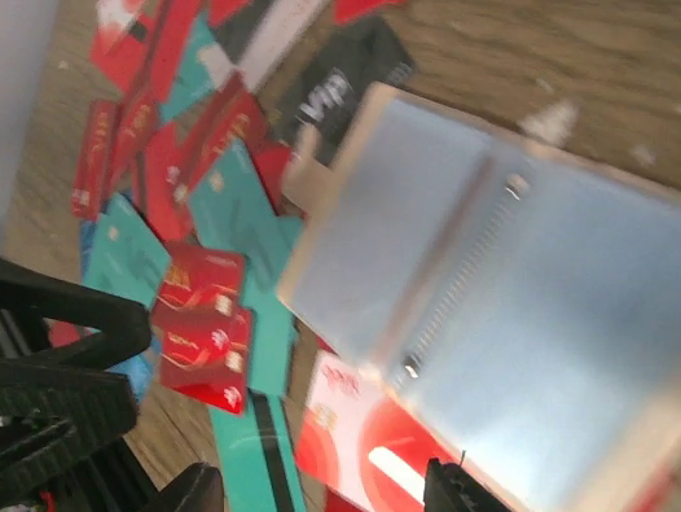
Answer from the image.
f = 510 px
Pushing the red VIP card at column 91, row 184 to the black plastic VIP card at column 364, row 52 moves it, in depth from the camera, closer
For horizontal centring in the image, the red VIP card at column 91, row 184 has to move to the right.
To avoid the black plastic VIP card at column 364, row 52, the gripper should sidestep left.
Vertical direction of the black plastic VIP card at column 364, row 52 from the red VIP card at column 91, row 184 in the frame: up
